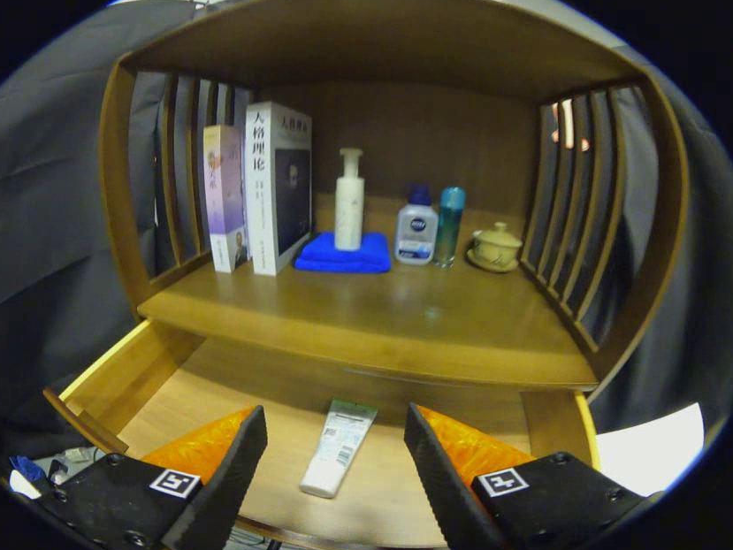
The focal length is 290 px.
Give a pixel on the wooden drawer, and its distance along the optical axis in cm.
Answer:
(140, 374), 25.2 cm

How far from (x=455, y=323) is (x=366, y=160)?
360 millimetres

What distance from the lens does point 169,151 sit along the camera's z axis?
0.925 ft

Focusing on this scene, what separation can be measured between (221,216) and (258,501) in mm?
390

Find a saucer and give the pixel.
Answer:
(492,267)

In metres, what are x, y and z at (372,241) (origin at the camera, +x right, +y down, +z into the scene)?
(0.011, -0.065, 0.493)

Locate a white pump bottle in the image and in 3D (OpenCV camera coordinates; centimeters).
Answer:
(349, 199), at (-2.3, -13.0, 42.1)

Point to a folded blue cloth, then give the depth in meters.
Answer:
(343,255), 0.401 meters

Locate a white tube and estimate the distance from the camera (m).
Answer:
(339, 447), 0.223 m

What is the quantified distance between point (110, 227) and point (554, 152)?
63.2 centimetres

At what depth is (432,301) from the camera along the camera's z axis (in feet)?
1.106

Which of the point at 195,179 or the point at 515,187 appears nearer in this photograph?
the point at 195,179

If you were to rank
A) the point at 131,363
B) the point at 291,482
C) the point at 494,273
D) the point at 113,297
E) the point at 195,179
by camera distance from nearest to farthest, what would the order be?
the point at 291,482
the point at 131,363
the point at 195,179
the point at 494,273
the point at 113,297

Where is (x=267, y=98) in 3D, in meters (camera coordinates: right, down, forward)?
(-0.182, -0.408, 0.446)

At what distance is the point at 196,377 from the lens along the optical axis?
12.47 inches

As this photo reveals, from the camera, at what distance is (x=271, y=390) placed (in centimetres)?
31.6

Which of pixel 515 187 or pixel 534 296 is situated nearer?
pixel 534 296

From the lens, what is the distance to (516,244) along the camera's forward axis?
0.410 meters

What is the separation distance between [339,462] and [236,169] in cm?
41.5

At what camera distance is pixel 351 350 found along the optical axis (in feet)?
0.808

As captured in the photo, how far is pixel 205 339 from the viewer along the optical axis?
39.0cm

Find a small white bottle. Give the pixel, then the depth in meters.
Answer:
[416,228], 0.416 meters

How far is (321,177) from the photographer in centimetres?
50.7
